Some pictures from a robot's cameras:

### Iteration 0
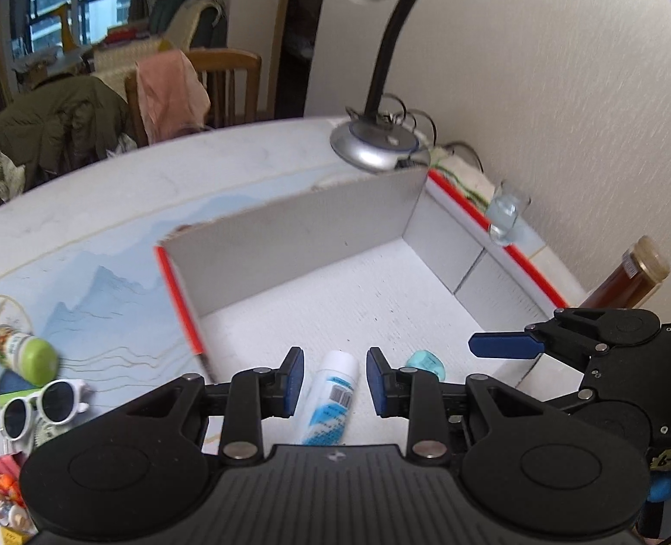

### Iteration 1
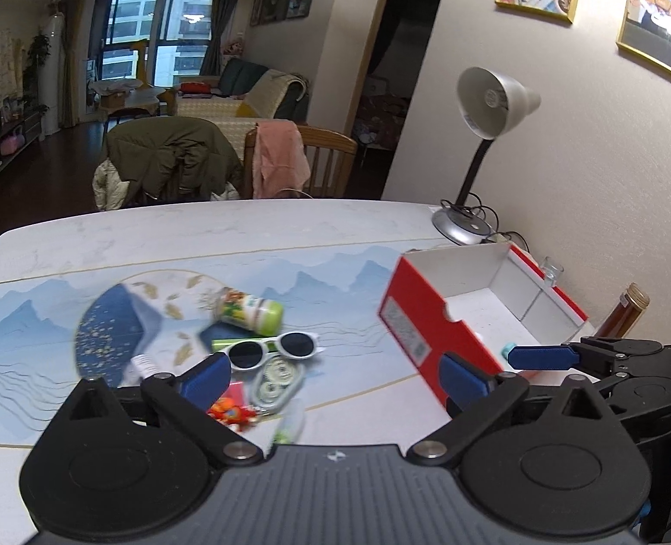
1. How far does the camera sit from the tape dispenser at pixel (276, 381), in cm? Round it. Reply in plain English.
Looks like 33 centimeters.
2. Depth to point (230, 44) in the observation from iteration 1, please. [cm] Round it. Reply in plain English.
350 centimeters or so.
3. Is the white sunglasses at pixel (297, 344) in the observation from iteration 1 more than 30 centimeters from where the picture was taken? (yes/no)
yes
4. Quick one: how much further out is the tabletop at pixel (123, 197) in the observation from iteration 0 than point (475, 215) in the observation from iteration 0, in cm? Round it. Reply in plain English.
It's 8 centimeters deeper.
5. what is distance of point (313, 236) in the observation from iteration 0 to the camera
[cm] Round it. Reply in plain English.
That's 30 centimeters.
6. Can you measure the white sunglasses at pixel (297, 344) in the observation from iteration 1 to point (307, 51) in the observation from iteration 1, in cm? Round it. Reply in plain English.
They're about 225 centimeters apart.
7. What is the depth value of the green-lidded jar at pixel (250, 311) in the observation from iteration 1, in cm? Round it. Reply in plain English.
Roughly 37 centimeters.
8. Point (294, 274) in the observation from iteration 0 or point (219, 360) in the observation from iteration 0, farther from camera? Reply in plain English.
The more distant is point (294, 274) in the observation from iteration 0.
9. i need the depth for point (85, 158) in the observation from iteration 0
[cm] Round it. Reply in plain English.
About 83 centimeters.
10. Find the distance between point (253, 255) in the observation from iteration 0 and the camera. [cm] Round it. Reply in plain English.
27 centimeters.
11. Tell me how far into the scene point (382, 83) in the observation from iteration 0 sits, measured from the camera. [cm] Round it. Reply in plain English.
Close to 48 centimeters.
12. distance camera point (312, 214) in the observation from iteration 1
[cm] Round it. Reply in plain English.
It's roughly 67 centimeters from the lens.
